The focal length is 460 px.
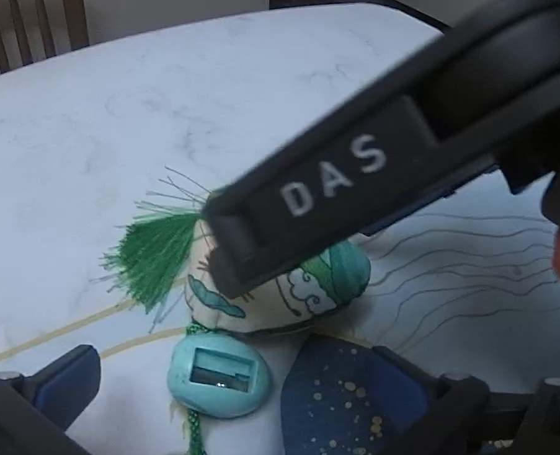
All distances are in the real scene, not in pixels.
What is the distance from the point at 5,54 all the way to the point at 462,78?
3.323ft

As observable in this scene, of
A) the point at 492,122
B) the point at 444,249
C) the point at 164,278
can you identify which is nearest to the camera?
the point at 492,122

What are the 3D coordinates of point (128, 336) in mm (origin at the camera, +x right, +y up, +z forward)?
(-66, -48, 191)

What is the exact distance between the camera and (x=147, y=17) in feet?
3.424

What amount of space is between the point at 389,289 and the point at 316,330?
44 millimetres

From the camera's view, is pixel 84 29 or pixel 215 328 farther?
pixel 84 29

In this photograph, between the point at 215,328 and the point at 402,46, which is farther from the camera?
the point at 402,46

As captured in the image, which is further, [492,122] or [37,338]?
[37,338]

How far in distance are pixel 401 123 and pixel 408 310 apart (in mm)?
154

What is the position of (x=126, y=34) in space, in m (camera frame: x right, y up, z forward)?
(-0.372, 0.487, 1.041)

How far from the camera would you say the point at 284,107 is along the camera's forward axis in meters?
0.326

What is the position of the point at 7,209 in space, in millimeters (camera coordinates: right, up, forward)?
(-161, 12, 242)

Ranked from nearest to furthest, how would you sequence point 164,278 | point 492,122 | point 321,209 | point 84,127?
point 492,122 < point 321,209 < point 164,278 < point 84,127

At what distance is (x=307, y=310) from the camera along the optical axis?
177mm

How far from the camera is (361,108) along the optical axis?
0.245 ft

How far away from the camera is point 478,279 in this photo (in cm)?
22.5

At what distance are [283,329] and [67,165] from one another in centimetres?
18.3

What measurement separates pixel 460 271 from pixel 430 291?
0.024m

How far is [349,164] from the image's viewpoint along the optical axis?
79mm

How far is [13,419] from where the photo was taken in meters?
0.070

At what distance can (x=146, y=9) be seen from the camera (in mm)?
1029

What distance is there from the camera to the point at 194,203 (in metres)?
0.253

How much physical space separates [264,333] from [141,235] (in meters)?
0.089
